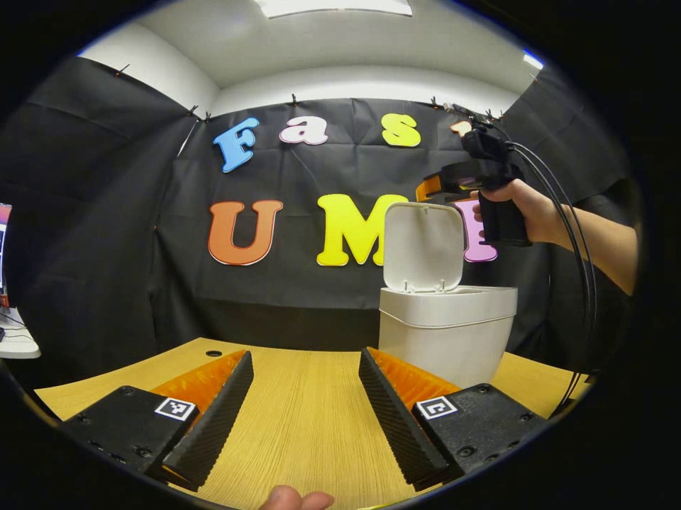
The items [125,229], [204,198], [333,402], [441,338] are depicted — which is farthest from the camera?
[204,198]

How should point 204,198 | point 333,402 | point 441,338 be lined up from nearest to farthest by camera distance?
point 441,338, point 333,402, point 204,198

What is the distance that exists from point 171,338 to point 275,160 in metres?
0.945

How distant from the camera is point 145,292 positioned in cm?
59.6

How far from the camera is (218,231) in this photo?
2.492 feet

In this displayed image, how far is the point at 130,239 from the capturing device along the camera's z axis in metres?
0.540

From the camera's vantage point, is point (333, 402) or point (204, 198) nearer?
point (333, 402)

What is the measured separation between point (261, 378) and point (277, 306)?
0.980ft

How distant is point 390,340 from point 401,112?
113.3 centimetres

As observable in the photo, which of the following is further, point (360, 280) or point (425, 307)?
point (360, 280)

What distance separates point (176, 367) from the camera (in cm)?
41.2

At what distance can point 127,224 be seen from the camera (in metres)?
0.521

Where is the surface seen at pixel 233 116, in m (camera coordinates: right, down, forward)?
(-0.503, -0.805, 0.841)

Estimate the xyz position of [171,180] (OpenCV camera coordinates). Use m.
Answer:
(-0.693, -0.365, 0.704)

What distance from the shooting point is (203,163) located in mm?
797

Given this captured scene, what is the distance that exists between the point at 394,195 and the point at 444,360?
728 millimetres

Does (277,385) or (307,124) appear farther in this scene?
(307,124)

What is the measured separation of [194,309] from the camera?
697mm

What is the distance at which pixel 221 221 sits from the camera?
2.530 feet

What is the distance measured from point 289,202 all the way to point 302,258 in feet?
0.835

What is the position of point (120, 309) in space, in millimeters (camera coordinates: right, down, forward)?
(-740, 212, 470)

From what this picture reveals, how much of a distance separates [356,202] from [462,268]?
19.81 inches

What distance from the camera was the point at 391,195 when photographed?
83.9cm
